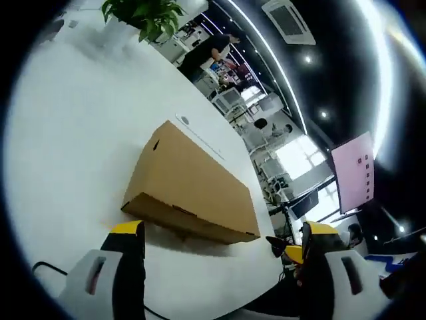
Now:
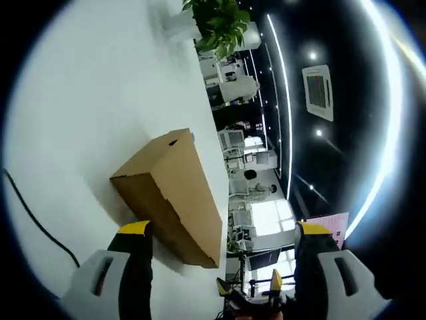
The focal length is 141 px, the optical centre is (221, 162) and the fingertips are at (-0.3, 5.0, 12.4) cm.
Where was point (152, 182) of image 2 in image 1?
[150, 198]
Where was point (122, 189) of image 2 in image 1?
[134, 213]
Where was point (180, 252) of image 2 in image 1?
[218, 238]
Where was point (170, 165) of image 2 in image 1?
[162, 170]
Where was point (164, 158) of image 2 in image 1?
[152, 168]
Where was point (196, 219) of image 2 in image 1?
[215, 204]
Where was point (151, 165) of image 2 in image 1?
[143, 182]
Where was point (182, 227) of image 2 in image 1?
[204, 220]
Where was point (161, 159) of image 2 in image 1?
[150, 171]
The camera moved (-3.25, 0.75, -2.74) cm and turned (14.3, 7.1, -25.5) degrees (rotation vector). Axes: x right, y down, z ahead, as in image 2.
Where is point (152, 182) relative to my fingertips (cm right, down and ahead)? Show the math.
Same point in image 1: (150, 198)
Lens distortion: too large to triangulate
Depth ≈ 14.4 cm
Right of the camera ≈ -7.7 cm
Down from the camera ≈ 2.2 cm
From the fingertips = (right, down, depth) - fingertips = (-7.7, 2.2, 14.4) - (-0.3, 5.0, 12.4) = (-7.4, -2.8, 2.0) cm
Would the fingertips close on that exact spot? no
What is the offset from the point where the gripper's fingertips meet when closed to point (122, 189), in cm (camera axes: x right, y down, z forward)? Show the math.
Same point in image 1: (134, 213)
Lens distortion: large, but it has little effect on this depth
Corrected for the turn = (134, 213) rotated by (-14.3, -7.1, 25.5) degrees = (72, 206)
Parallax in x = 72 - 122 = -50 px
Pixels from centre = 72 - 221 = -149 px
Depth = (focal length * move right - pixels from centre * move ahead) / parallax = (141 * (-3.25) - (-149) * (-2.74)) / (-50) = (-458.25 - 408.26) / (-50) = -866.51 / (-50) = 17.3 cm
Right of the camera ≈ -15.1 cm
Down from the camera ≈ 4.1 cm
From the fingertips = (right, down, depth) - fingertips = (-15.1, 4.1, 17.3) - (-0.3, 5.0, 12.4) = (-14.8, -0.9, 4.9) cm
Would the fingertips close on that exact spot? no
